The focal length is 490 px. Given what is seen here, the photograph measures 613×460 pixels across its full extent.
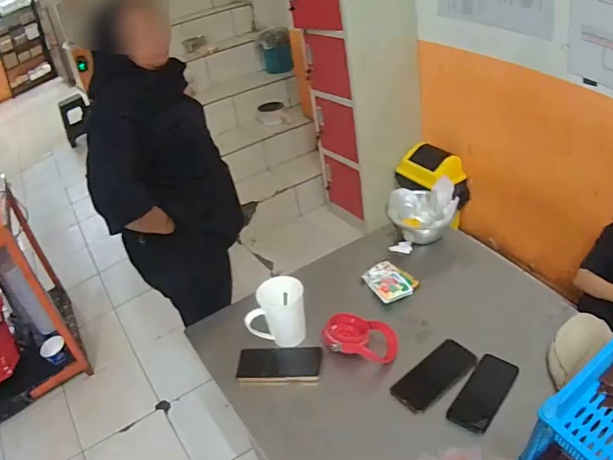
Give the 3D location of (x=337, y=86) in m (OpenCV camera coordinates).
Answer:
(0.142, -0.679, 2.204)

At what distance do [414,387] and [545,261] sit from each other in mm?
1442

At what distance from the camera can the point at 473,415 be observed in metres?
0.761

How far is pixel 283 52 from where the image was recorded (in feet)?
9.879

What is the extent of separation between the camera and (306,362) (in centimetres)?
96.9

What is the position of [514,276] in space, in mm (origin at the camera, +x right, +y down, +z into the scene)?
(483, 94, 1054)

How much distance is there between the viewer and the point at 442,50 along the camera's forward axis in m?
2.084

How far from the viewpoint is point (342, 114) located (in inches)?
91.20

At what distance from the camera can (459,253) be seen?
1.154m

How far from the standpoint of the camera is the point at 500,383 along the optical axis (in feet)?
2.642

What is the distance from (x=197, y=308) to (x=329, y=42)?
1.300 metres

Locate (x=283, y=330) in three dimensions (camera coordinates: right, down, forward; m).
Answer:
(-0.044, 0.195, 0.932)

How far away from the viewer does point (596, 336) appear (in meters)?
0.821

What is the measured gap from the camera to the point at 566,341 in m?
0.819

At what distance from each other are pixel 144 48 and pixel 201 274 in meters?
0.686
